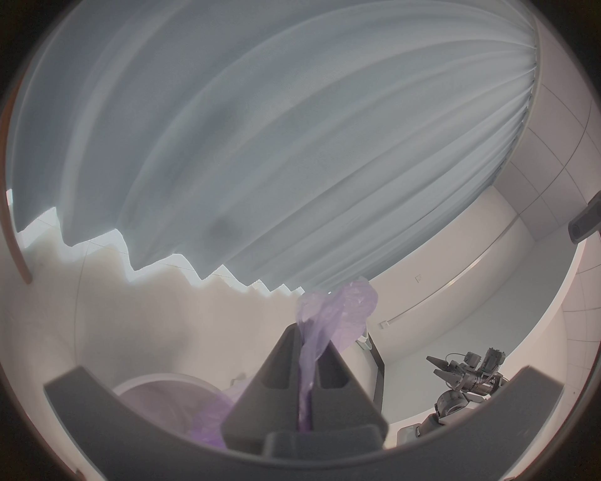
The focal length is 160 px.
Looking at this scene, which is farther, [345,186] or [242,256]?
[242,256]

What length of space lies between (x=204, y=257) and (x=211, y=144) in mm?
367

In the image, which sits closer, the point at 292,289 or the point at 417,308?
the point at 292,289

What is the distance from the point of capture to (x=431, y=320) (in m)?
1.50

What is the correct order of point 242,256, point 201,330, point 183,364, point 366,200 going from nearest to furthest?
point 183,364, point 201,330, point 366,200, point 242,256

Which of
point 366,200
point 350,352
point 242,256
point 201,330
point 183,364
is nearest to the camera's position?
point 183,364

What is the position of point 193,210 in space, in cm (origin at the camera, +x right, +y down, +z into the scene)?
(-23.7, -6.6, 31.4)

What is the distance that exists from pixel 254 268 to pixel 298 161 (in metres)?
0.44

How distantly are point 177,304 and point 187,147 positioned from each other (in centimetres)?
43.2

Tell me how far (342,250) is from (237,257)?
1.784 ft

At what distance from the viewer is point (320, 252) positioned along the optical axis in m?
0.73

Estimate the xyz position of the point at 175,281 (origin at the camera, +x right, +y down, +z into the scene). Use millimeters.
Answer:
(-405, 133, 433)

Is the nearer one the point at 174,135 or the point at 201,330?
the point at 174,135

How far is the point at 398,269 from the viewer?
1.86 meters

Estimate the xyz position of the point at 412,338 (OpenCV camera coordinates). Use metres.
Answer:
(1.366, 1.202, 1.551)

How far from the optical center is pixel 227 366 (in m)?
0.40

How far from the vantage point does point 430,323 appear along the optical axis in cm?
150.0

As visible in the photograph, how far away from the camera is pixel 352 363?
3.741 ft

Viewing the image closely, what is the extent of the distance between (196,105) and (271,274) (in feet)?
2.29

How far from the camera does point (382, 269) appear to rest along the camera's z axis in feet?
5.69

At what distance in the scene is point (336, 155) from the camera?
0.36 metres

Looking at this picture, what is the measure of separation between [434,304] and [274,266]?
206.5 cm

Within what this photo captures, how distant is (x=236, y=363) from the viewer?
0.44m
